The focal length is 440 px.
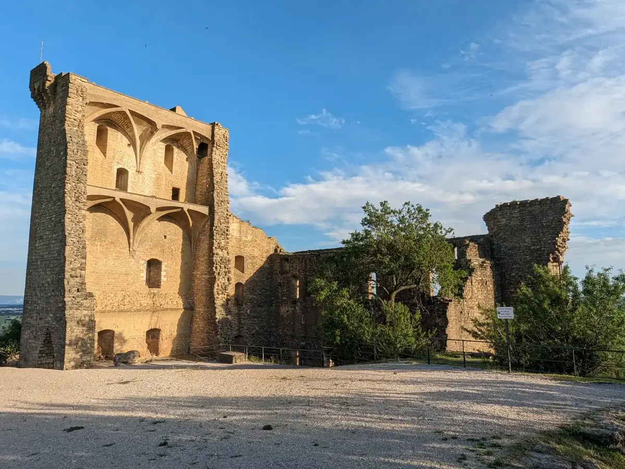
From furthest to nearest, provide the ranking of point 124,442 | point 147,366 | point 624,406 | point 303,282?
1. point 303,282
2. point 147,366
3. point 624,406
4. point 124,442

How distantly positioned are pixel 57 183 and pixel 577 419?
18.6 m

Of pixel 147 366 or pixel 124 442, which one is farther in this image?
pixel 147 366

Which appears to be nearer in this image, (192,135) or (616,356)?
(616,356)

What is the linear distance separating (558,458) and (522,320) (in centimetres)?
866

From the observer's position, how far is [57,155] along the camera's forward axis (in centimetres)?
1786

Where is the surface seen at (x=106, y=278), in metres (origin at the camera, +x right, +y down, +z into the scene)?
(-8.91, 1.88, 18.94)

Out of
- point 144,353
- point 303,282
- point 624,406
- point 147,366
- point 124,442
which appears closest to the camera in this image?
point 124,442

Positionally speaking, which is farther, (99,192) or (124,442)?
(99,192)

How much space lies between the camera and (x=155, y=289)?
823 inches

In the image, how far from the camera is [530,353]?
12.8 metres

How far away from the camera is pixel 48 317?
55.7ft

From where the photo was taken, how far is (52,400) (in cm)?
1052

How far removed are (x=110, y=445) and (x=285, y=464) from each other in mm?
3000

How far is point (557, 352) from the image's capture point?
41.1 feet

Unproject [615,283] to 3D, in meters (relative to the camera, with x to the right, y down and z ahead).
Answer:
(8.61, 1.38, 12.43)

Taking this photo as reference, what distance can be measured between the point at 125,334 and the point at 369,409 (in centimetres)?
1470

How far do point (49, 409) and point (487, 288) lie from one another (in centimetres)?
1804

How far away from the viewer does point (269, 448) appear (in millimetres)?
6379

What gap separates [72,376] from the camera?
1421 cm

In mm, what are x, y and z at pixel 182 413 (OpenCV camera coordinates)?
(-2613, 3584, 8773)

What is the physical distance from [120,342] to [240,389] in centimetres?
1053

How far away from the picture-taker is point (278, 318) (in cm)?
2477
